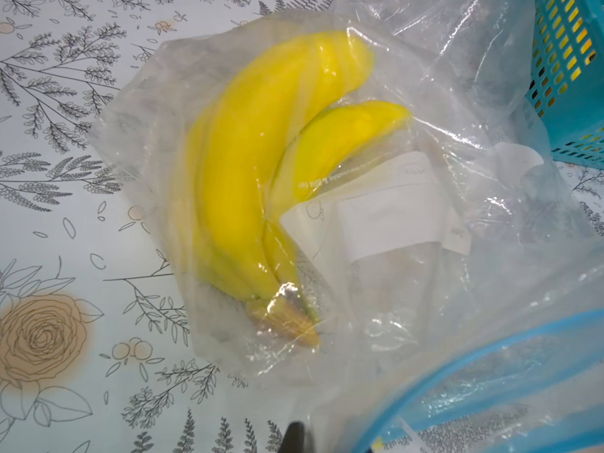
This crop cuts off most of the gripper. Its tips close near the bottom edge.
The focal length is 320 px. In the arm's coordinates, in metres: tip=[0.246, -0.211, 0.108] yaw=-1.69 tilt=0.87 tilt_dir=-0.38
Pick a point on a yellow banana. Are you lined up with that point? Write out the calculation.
Yellow banana: pixel (309, 69)
Spot straight below the gripper: (319, 435)
Offset right in the picture ≈ 0.000 m
Offset up in the picture ≈ 0.158 m
Picture right, in the arm's axes = (cos(yaw), sin(yaw)) = (cos(-1.69), sin(-1.69)) = (-0.119, -0.993)
Picture up, in the arm's axes = (-sin(yaw), cos(yaw)) = (0.993, -0.119)
Move = offset right × picture right + offset up × picture up = 0.000 × (-0.119, -0.993) + 0.158 × (0.993, -0.119) = (0.157, -0.019) m
Goal = tip + move = (0.246, -0.211) + (0.157, -0.019) = (0.403, -0.230) m
Length of the move = √(0.157² + (-0.019)²) = 0.158 m
Lined up (within 0.02 m)? 0.158 ≥ 0.02, so no
